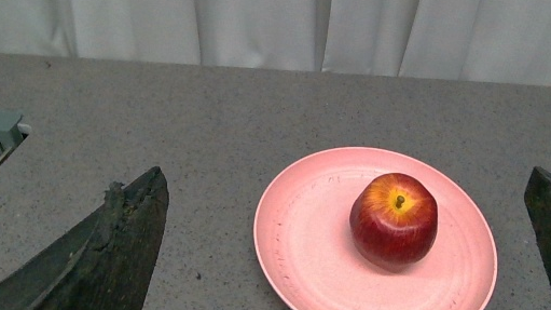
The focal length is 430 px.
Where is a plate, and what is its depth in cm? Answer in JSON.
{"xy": [371, 307], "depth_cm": 36.8}
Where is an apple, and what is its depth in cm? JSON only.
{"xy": [393, 219], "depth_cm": 36.4}
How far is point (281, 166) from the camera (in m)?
0.51
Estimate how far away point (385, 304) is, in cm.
37.1
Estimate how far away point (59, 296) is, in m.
0.06
